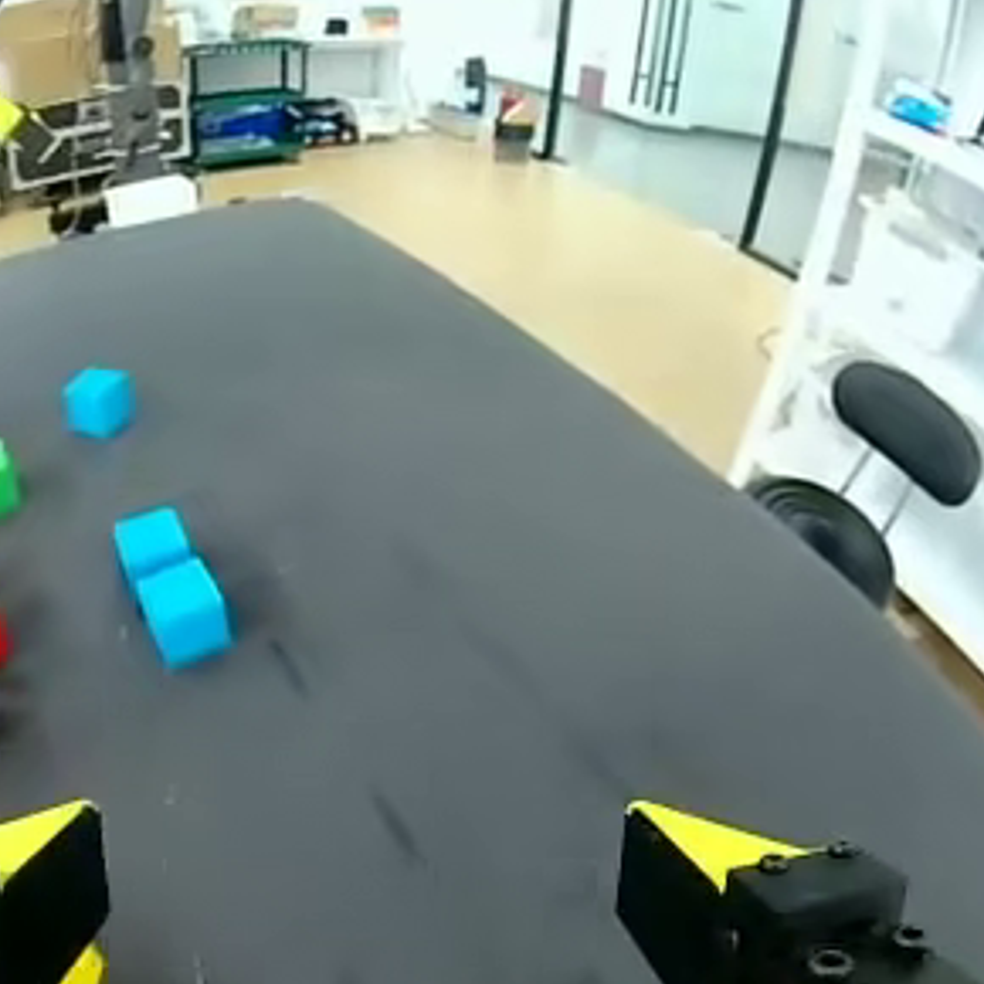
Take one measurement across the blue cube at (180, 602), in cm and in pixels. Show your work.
Physical size ≈ 3.9 cm
Edges: (167, 571), (203, 655)
Size in the image = √((203 − 167)² + (655 − 571)²) = 91 px
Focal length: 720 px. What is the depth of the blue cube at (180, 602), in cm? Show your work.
Distance from the camera = focal length × physical size / size in the image = 720 × 3.9 / 91 = 30.9 cm
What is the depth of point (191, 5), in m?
2.966
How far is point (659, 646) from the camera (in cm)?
32.4
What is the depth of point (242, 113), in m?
3.396
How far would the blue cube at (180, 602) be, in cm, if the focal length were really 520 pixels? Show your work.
Distance from the camera = focal length × physical size / size in the image = 520 × 3.9 / 91 = 22.3 cm
